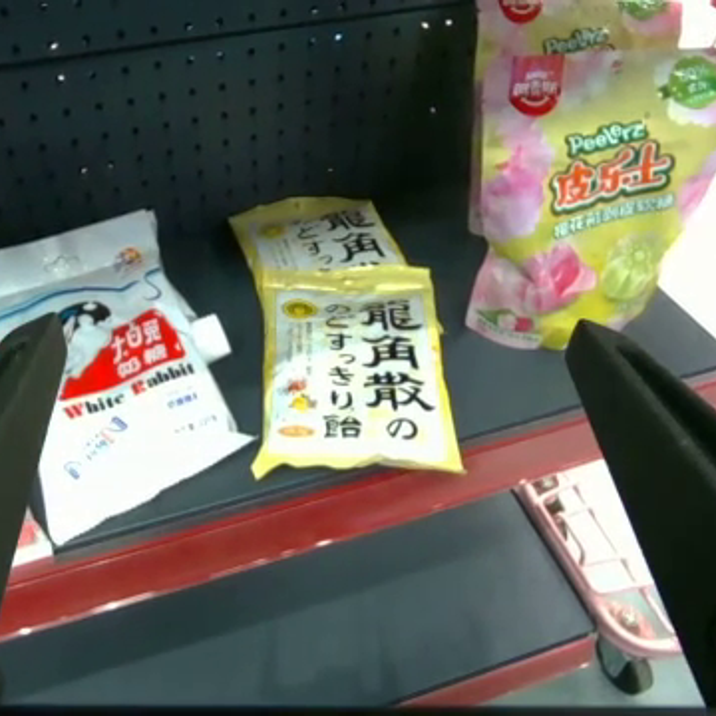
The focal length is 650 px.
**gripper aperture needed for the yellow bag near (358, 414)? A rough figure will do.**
12 cm.

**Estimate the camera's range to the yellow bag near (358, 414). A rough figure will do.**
43 cm.

